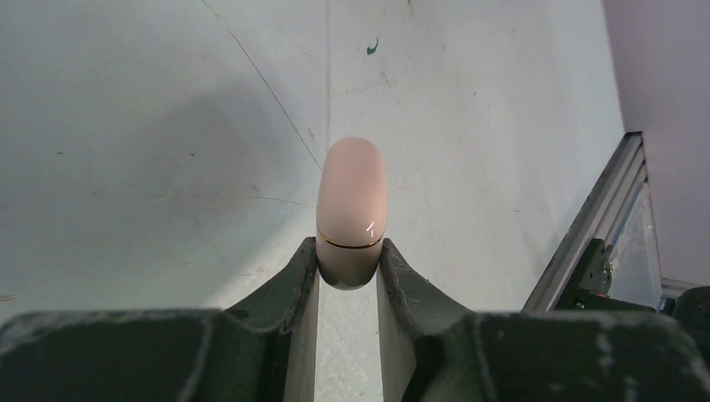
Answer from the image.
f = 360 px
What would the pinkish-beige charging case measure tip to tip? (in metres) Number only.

0.053

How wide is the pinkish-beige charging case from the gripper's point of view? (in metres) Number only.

0.021

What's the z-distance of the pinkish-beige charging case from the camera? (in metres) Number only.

0.106

